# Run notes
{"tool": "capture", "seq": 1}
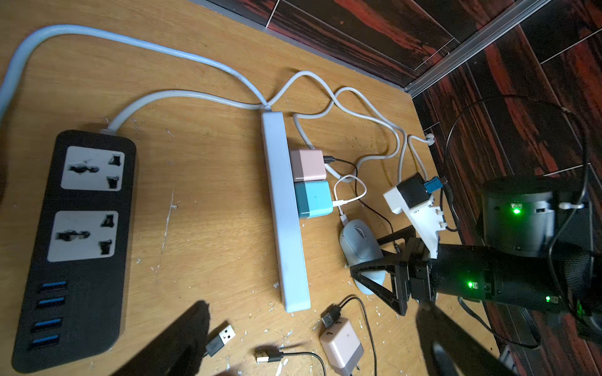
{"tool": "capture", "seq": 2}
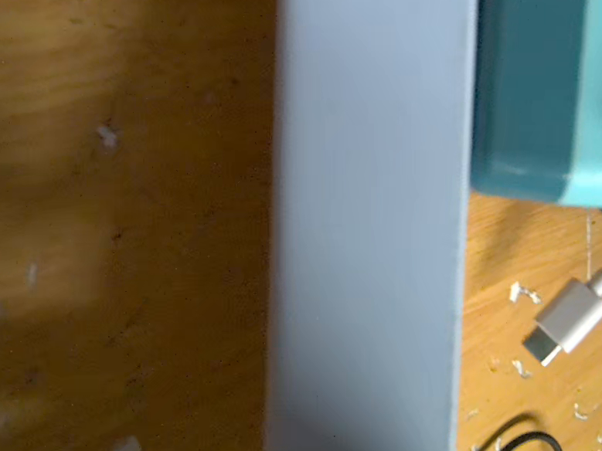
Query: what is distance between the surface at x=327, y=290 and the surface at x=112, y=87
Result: The distance is about 2 inches.
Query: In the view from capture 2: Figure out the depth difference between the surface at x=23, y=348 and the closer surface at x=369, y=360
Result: I'd say 1 inch.
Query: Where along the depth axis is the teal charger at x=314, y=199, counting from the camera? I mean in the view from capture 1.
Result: The camera is 10 inches from the teal charger at x=314, y=199.
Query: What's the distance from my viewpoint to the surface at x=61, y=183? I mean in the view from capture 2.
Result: The depth is 4 inches.
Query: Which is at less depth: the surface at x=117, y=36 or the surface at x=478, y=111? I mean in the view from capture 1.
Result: The surface at x=117, y=36, by the look of it.
